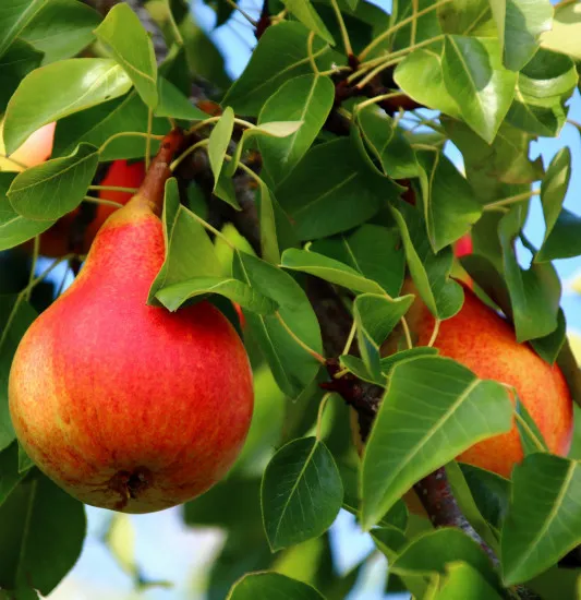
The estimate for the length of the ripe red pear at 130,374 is 0.112 meters.
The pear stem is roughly 0.007 meters across.
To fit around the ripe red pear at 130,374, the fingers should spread 0.072 meters.
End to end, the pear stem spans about 0.027 meters.
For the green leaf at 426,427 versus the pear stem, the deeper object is the pear stem.
